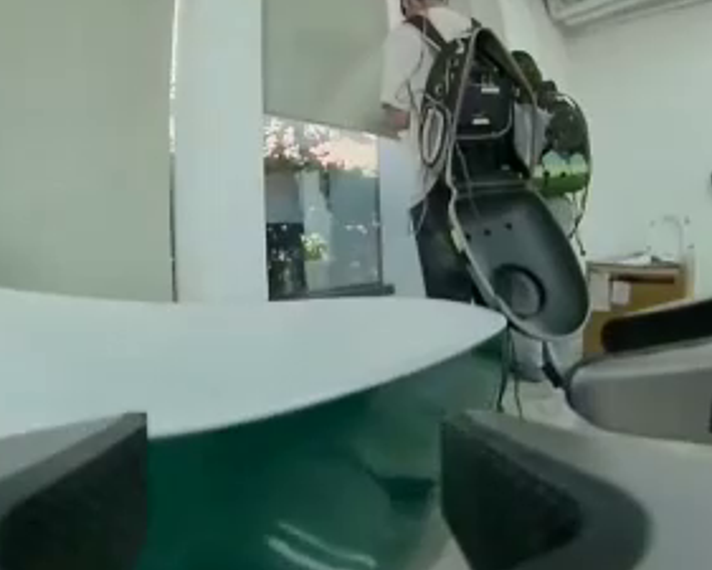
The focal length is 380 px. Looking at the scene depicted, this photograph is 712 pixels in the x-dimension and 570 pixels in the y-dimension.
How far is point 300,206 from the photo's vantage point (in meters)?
1.260

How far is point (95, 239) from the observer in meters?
0.810

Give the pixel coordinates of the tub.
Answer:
(84, 368)

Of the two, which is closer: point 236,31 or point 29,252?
point 29,252

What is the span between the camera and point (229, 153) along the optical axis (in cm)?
95.7

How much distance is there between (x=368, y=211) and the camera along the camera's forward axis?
1.484 meters

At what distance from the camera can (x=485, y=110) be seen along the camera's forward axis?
0.971m

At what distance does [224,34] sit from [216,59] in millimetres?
88

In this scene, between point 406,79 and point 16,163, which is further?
point 406,79

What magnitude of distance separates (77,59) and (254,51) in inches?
19.68

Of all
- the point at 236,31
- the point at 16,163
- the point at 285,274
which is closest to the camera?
the point at 16,163

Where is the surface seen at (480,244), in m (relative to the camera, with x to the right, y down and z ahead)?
(0.344, -0.107, 1.038)

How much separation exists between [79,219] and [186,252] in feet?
0.945

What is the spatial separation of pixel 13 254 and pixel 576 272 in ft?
4.641

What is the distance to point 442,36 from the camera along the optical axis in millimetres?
1044

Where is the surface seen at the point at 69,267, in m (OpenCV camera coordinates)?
(-0.687, -0.026, 0.775)

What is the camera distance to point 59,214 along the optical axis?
2.436 feet

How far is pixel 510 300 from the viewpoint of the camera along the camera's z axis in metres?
1.030
